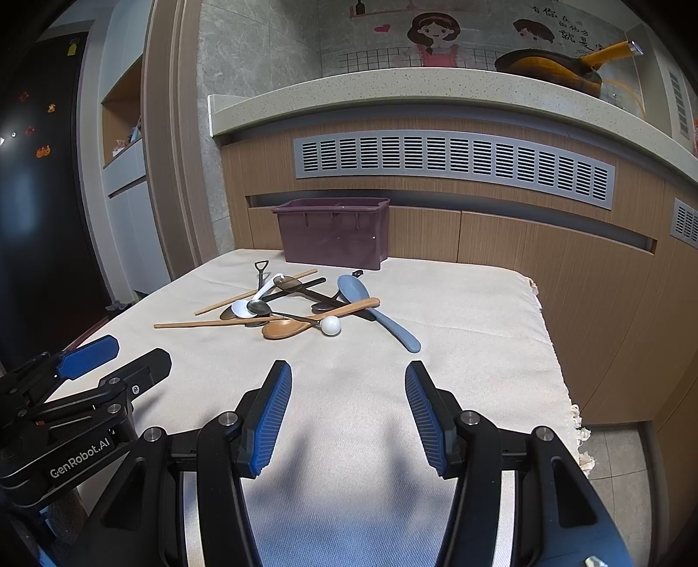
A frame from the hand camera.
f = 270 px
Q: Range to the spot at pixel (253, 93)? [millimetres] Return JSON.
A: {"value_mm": 535}
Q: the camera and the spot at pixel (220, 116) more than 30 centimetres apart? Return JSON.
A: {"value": true}
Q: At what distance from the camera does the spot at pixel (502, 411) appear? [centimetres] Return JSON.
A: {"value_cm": 18.0}
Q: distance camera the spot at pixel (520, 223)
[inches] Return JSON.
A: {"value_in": 14.4}
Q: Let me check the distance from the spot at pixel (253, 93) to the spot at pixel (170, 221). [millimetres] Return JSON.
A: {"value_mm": 401}
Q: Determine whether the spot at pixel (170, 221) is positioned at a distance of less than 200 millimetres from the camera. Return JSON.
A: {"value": false}
